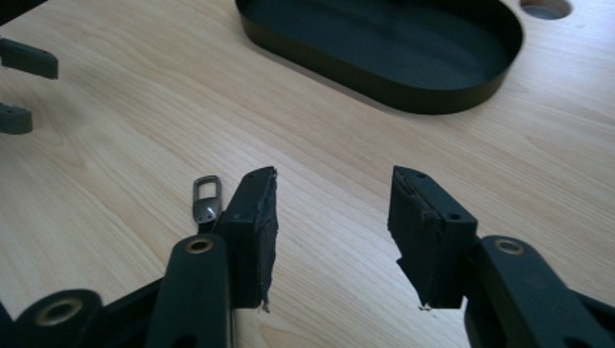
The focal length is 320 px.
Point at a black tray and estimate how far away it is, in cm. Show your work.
Position in the image: (419, 54)
Endpoints: (285, 57), (514, 57)
Apparent size = 514 − 285 = 229 px
Physical size ≈ 21.3 cm
Depth = focal length × physical size / apparent size = 320 × 21.3 / 229 = 29.8 cm
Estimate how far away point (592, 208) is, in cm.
21.6
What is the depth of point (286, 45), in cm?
30.6
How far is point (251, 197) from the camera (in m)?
0.08
